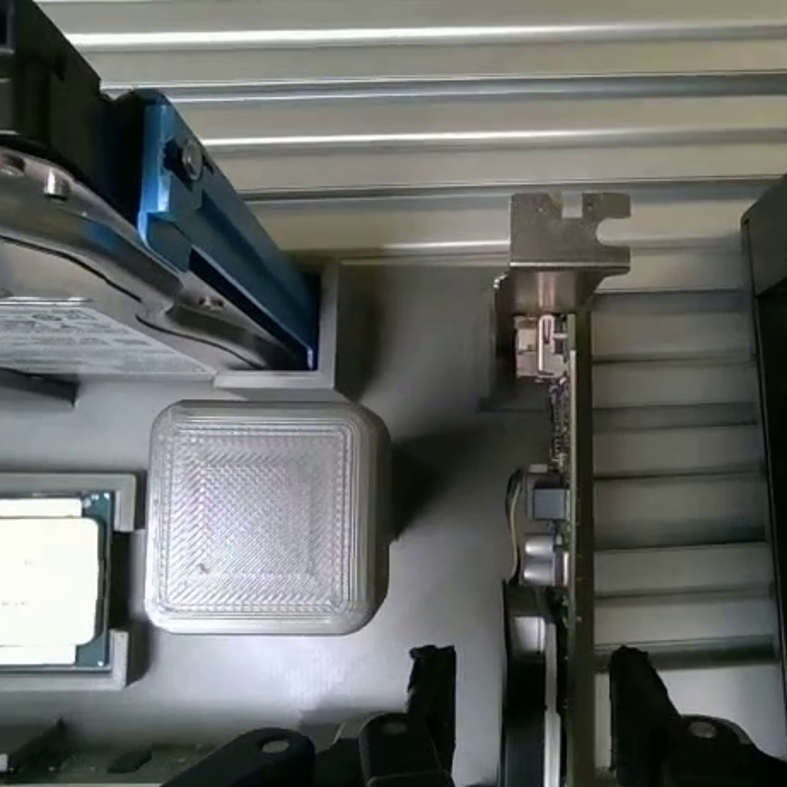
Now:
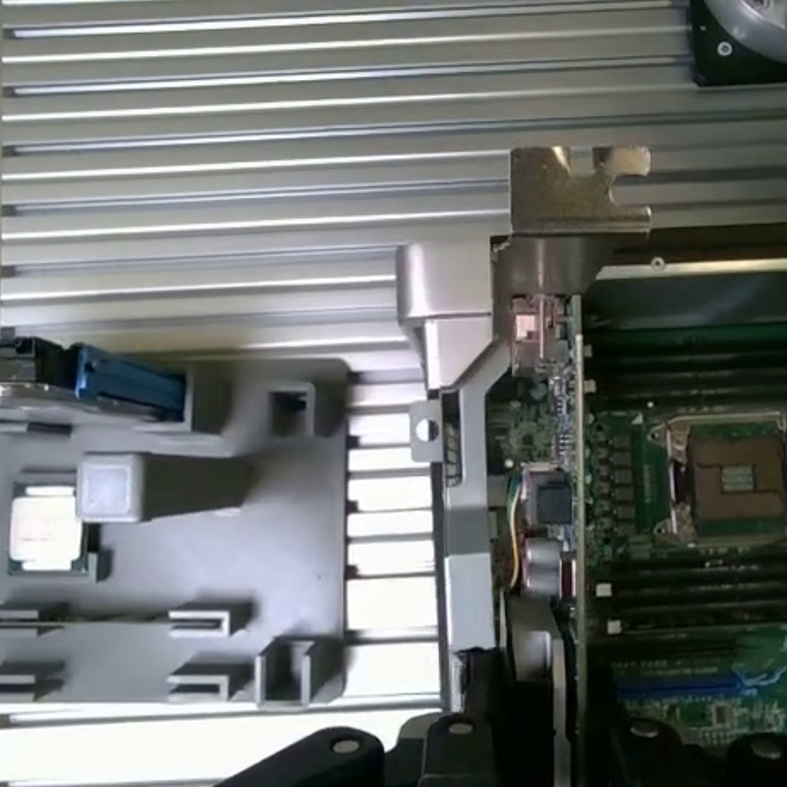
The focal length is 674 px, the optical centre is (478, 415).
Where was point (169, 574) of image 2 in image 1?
[265, 666]
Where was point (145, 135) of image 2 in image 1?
out of view
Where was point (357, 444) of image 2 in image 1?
[607, 424]
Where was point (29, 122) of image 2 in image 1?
out of view
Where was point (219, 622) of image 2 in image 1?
hidden
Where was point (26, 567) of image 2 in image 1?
out of view
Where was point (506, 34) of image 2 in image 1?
out of view
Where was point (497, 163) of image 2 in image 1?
out of view
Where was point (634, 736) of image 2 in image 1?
on the gripper
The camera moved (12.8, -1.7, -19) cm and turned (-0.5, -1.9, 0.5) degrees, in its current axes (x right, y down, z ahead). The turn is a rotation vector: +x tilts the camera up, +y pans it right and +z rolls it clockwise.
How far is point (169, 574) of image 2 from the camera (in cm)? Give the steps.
In image 1: (265, 666)
Lens distortion: small
With the camera's turn undone = (265, 666) rotated by (0.5, 1.9, -0.5) degrees = (292, 659)
Disparity in x = 292 - 169 = 123 px
Pixels from centre = 292 - 478 = -186 px
Depth = (focal length · move right - pixels from centre · move ahead) / disparity = (674 · 12.8 - (-186) · (-19)) / 123 = (8627.2 - 3534) / 123 = 5093.2 / 123 = 41.4 cm
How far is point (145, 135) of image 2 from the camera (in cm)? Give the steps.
In image 1: out of view, so can't triangulate
Depth by eye ≈ 43.9 cm
